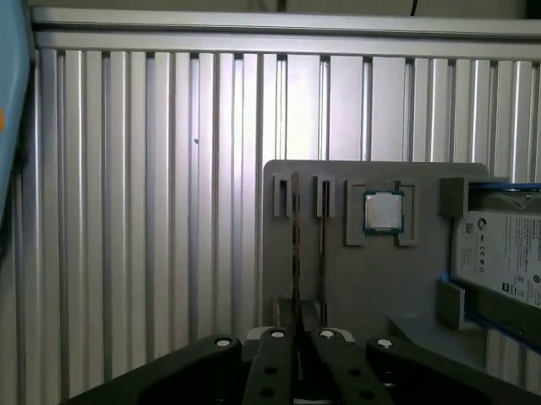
Report the point-to-point distance between the tray near [368, 288] and the point at [197, 18]. Roughly is fine. Tell me briefly. -> Roughly 28cm in a straight line.
Quick one: depth of the point at [468, 136]? Roughly is fine. Answer in a sentence. -> It's about 31cm away.
what depth is the tray near [368, 288] at
Roughly is fine. Answer in a sentence. -> That's 30cm.
Does the gap between the lens and the point at [467, 173] exceed 10cm? (yes/no) -> yes
What's the distance from my viewpoint to the point at [146, 265]? Roughly is fine. Answer in a sentence. -> The point at [146, 265] sits about 31cm away.
distance camera the point at [197, 18]
Roughly is fine. Answer in a sentence. -> I'd say 29cm.
Range to the point at [386, 268]? Roughly is fine. Answer in a sentence. -> That's 30cm.
